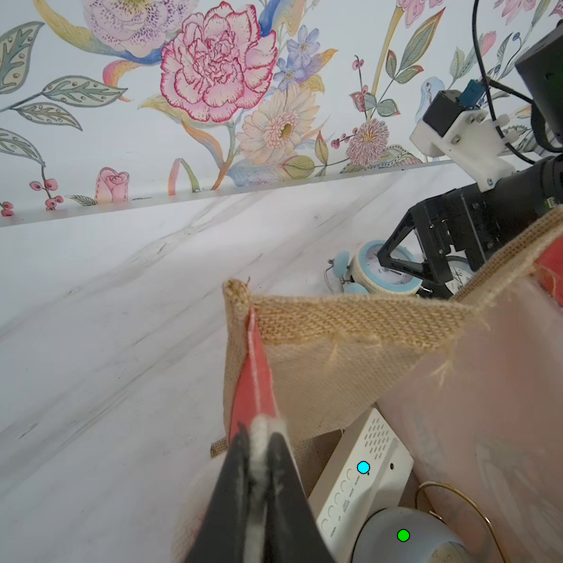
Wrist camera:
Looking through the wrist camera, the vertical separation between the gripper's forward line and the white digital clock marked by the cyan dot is 15.2 cm down.
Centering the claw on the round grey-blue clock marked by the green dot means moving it 9.6 cm right and 15.4 cm down.
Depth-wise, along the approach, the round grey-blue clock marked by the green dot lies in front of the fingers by 5.3 cm.
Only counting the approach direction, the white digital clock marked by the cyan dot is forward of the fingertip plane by 9.5 cm.
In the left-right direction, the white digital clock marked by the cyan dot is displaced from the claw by 8.2 cm right.
